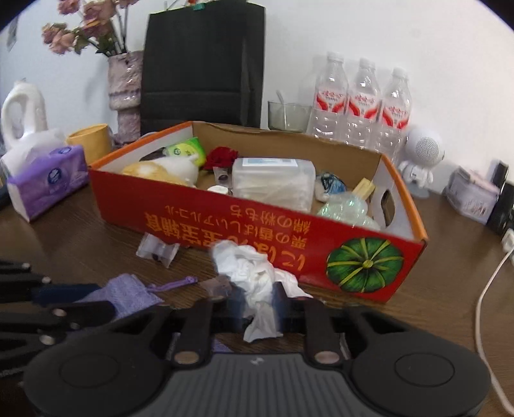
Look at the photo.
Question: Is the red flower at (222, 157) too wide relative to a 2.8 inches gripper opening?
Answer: no

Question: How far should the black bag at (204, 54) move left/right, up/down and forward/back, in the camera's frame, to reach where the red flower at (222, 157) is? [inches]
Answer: right by 1.9, down by 8.8, back by 0.0

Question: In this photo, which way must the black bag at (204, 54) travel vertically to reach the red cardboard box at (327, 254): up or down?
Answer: down

